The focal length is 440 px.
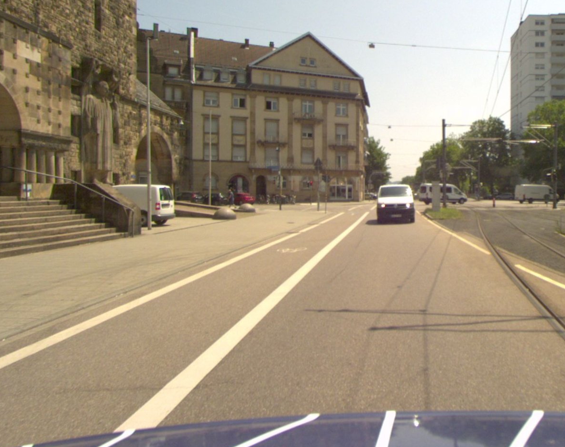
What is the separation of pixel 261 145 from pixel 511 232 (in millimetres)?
49299

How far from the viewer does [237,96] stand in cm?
6069

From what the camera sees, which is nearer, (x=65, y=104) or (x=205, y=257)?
(x=205, y=257)

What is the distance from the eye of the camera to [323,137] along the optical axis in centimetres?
6288

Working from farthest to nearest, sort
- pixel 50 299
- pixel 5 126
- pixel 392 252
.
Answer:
pixel 5 126 > pixel 392 252 > pixel 50 299

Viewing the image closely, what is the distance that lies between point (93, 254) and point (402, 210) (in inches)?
517

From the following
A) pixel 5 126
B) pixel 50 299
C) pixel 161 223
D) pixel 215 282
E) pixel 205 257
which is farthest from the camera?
pixel 161 223

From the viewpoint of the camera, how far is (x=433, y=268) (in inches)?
337

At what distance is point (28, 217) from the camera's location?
49.1 ft

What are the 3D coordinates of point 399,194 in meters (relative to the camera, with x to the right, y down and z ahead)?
(6.40, -1.54, 22.72)

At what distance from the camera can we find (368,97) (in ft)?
248

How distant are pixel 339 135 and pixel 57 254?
53998mm

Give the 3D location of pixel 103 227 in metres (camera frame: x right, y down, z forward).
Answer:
(-5.62, 0.06, 16.59)

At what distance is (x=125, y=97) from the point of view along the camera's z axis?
2751 cm

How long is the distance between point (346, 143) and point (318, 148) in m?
4.07

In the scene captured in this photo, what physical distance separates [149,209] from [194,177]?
41800 mm

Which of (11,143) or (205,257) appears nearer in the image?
(205,257)

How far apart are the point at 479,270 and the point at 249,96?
56.4m

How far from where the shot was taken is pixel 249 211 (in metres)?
33.1

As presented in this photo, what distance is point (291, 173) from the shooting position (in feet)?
205

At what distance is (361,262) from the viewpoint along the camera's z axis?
10168mm

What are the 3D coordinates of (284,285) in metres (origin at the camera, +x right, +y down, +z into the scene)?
(0.15, 1.11, 8.17)

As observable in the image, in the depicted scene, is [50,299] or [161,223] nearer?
[50,299]
